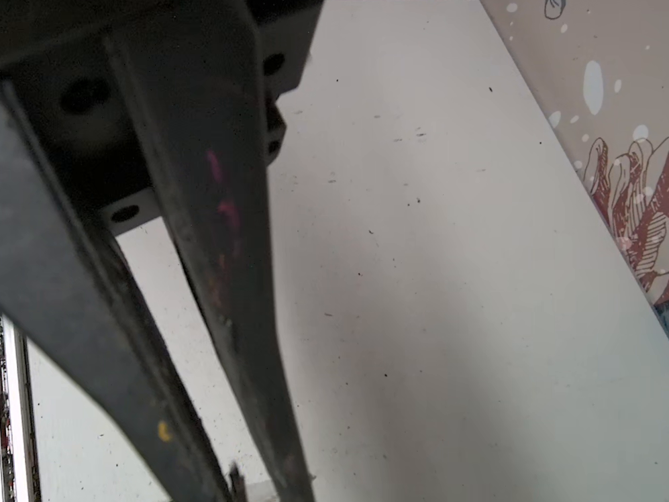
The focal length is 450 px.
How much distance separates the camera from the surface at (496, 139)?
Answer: Approx. 682 millimeters.
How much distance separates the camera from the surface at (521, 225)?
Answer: Approx. 624 millimeters.
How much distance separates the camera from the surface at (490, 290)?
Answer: Approx. 560 millimeters.
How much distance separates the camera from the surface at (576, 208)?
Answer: Approx. 673 millimeters.
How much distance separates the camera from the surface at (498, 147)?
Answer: Approx. 675 millimeters.
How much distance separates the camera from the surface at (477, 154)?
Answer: Approx. 656 millimeters.
